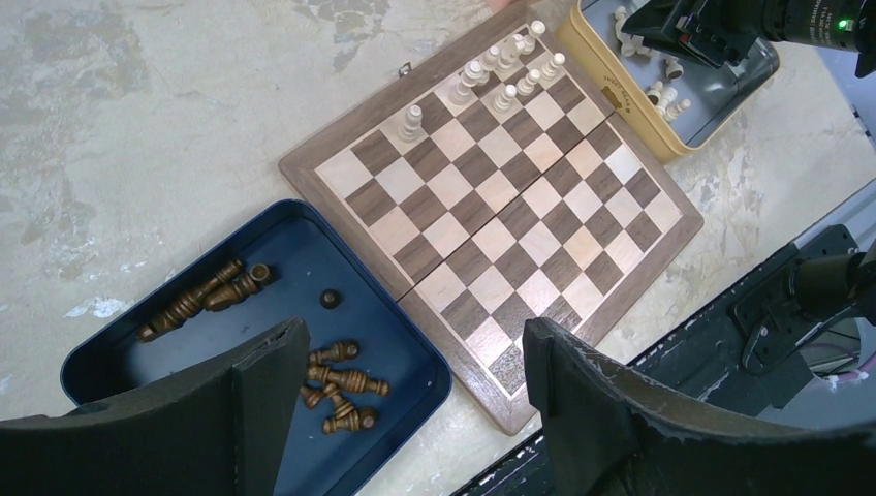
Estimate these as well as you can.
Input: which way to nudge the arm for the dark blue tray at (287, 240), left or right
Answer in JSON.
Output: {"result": "left"}
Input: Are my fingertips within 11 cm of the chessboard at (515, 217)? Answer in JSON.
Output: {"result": false}
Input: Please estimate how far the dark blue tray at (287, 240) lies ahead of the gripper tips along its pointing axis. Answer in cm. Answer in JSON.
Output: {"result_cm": 16.5}
